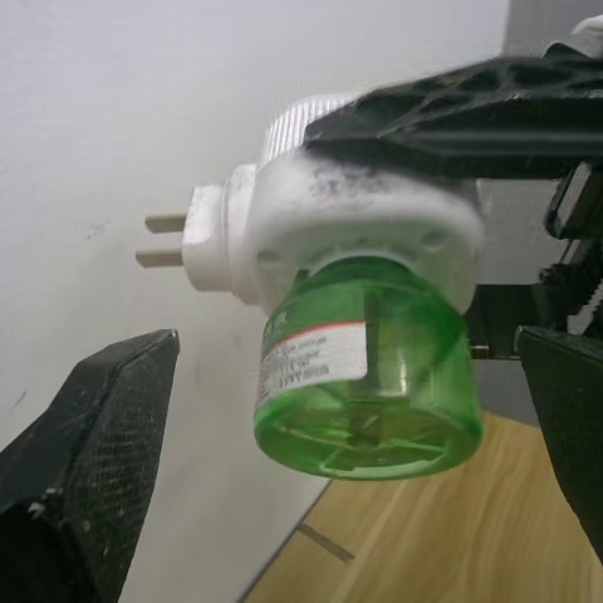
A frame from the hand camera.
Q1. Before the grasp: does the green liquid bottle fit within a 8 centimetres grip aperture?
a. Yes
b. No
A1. a

